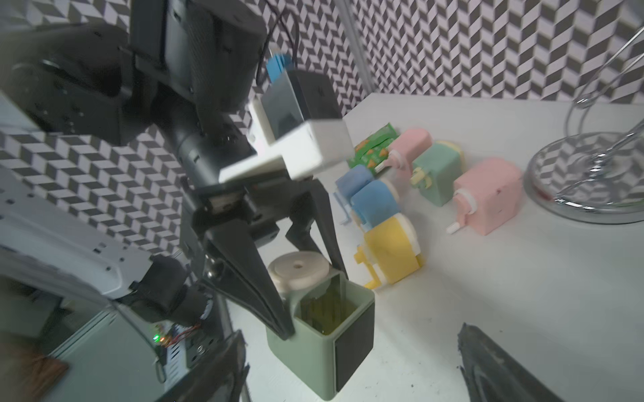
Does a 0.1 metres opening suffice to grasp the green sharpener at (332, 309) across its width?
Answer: Yes
